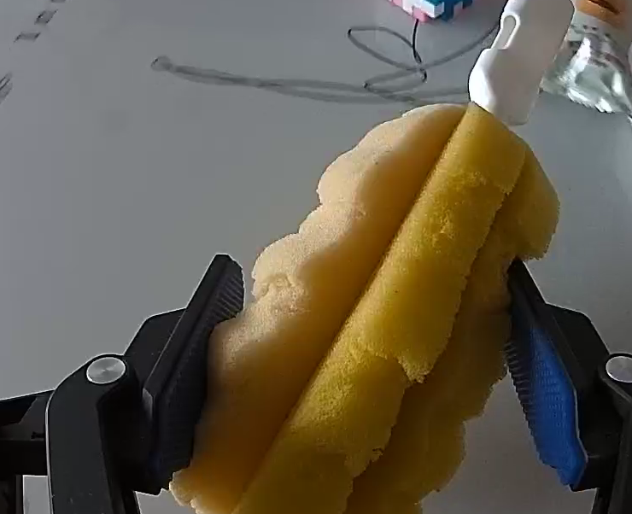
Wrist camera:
How far does the surface at (250, 176) lie from the point of view of this shot? No need to be exact.
18 cm

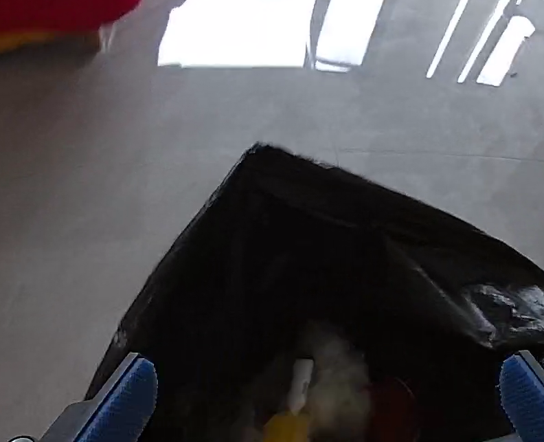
How far does the surface at (488, 179) lie from the point of view of this shot? No need to be exact.
70 cm

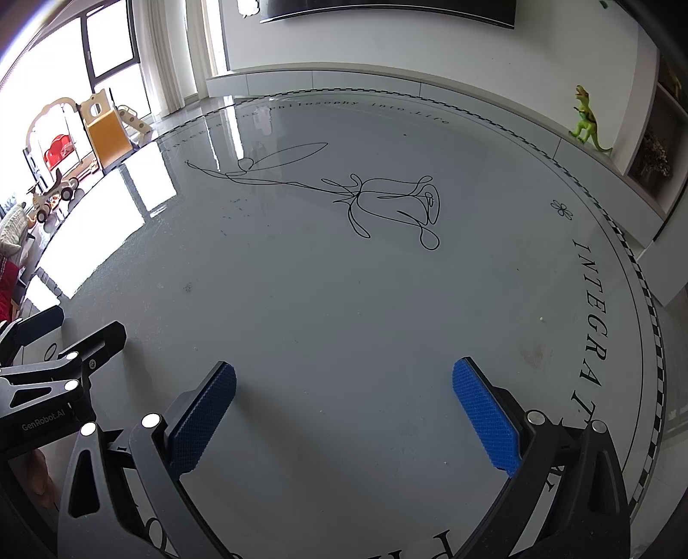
How far does the surface at (435, 247) lie from the point of view of this shot? No need to be exact.
15 cm

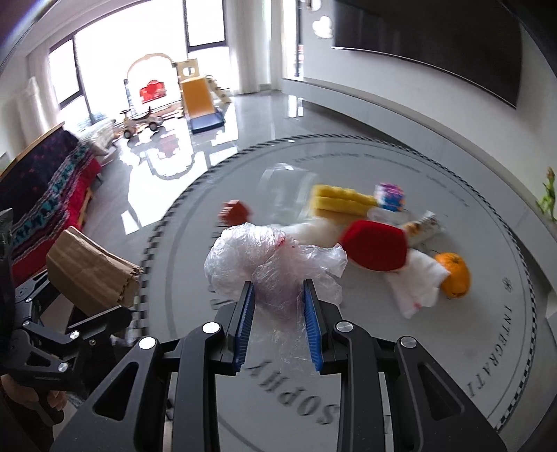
How far does the surface at (281, 405) lie from the point of view of this shot? No need to be exact.
16 cm

